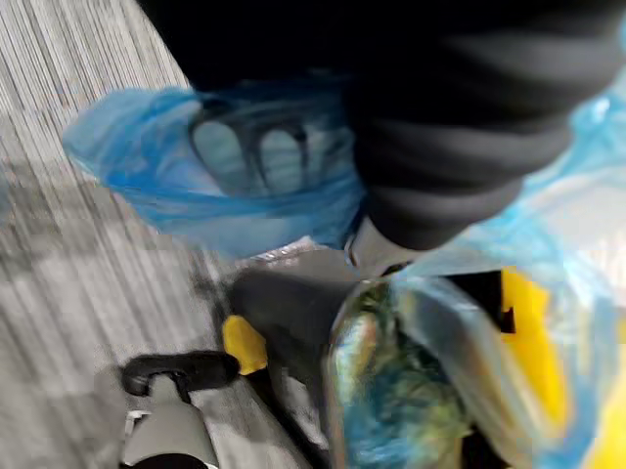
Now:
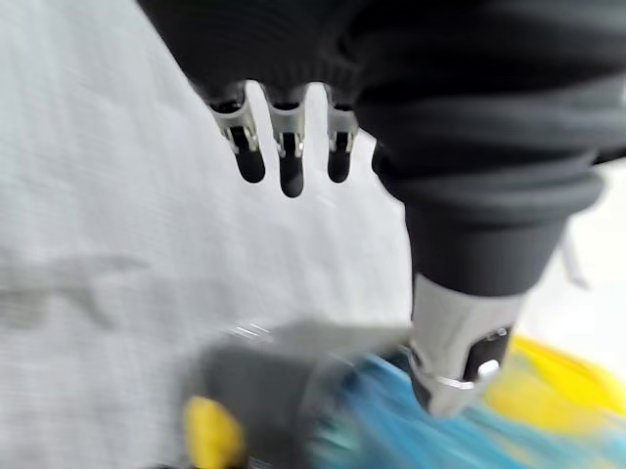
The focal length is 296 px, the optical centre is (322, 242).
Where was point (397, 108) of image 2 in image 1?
on the gripper
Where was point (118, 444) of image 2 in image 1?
[131, 348]
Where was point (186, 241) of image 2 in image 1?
hidden
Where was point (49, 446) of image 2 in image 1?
[63, 353]
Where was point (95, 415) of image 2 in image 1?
[103, 326]
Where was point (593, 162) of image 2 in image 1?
on the gripper
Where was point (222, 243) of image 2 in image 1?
hidden
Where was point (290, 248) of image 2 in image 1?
hidden
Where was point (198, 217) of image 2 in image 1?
hidden
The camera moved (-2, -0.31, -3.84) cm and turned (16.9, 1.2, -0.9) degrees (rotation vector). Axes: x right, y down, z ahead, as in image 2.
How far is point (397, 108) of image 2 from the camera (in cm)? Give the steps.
In image 1: it moves with the camera, so can't triangulate
Depth ≈ 5.5 cm
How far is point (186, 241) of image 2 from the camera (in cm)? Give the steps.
In image 1: hidden, so can't triangulate
Depth ≈ 58.7 cm
